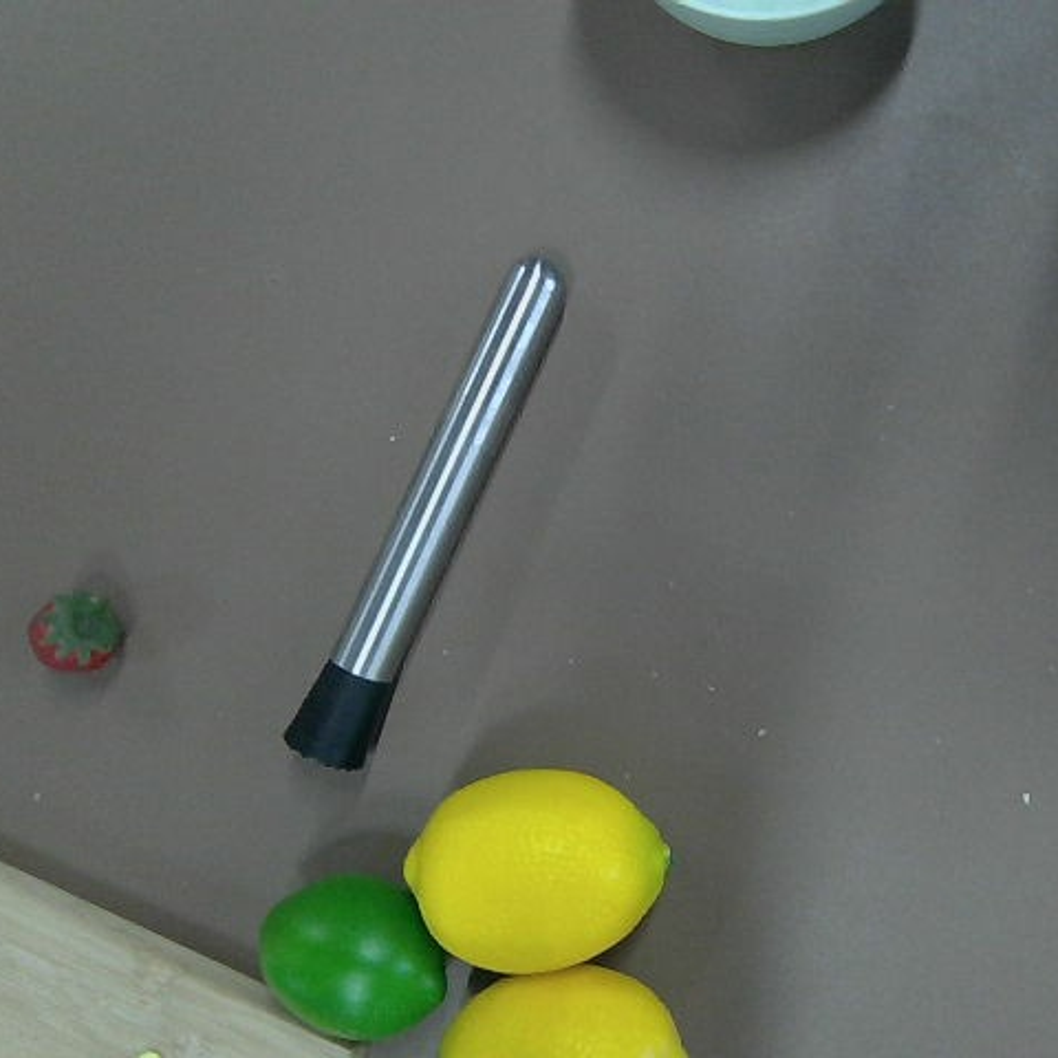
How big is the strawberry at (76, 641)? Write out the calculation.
True span ≈ 3.0 cm
Edges: (76, 594), (76, 671)
Apparent span = 671 - 594 = 77 px
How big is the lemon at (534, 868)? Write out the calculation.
True span ≈ 8.0 cm
Edges: (426, 922), (643, 814)
Apparent span = √((643 - 426)² + (922 - 814)²) = 242 px
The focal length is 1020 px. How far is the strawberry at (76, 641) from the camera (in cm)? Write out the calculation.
Depth = focal length · true span / apparent span = 1020 · 3.0 / 77 = 39.7 cm
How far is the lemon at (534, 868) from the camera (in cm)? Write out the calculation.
Depth = focal length · true span / apparent span = 1020 · 8.0 / 242 = 33.7 cm
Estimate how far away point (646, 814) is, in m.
0.385
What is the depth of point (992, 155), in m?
0.386
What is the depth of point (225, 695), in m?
0.411
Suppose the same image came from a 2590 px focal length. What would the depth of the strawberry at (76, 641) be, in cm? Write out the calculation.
Depth = focal length · true span / apparent span = 2590 · 3.0 / 77 = 100.9 cm
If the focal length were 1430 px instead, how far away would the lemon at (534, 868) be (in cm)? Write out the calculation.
Depth = focal length · true span / apparent span = 1430 · 8.0 / 242 = 47.3 cm
